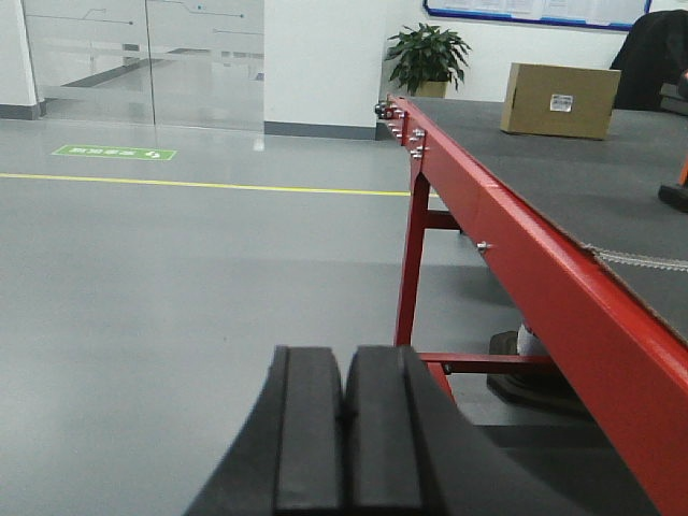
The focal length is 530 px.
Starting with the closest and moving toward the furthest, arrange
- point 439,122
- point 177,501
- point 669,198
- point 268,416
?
point 268,416
point 669,198
point 177,501
point 439,122

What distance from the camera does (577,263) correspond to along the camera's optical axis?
55.1cm

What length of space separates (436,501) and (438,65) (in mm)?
4252

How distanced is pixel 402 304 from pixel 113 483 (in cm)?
76.5

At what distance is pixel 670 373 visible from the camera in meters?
0.373

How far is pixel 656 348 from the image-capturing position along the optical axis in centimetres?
39.5

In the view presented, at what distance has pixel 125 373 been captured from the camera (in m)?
1.480

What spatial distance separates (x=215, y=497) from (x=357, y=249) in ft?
7.451

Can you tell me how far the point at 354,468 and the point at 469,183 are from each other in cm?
82.3

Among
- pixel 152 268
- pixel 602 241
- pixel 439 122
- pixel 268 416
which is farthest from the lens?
pixel 152 268

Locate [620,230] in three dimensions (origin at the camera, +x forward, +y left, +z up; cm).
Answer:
(65.2, -33.9, 1.3)

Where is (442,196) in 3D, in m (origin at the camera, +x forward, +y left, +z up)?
(1.030, -0.194, 0.087)

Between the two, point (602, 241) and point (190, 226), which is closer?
point (602, 241)

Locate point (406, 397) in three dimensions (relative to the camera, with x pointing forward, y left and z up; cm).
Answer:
(10.3, -1.2, -3.0)

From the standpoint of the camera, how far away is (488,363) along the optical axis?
1.436m

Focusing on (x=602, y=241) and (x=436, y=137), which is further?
(x=436, y=137)

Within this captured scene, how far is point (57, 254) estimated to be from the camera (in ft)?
6.904

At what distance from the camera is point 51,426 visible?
128.9cm

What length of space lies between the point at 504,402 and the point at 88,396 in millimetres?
1113

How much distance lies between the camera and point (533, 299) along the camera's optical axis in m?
0.611

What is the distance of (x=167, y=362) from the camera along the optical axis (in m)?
1.537

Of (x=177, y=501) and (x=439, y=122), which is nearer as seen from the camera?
(x=177, y=501)

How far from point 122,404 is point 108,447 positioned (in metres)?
0.145
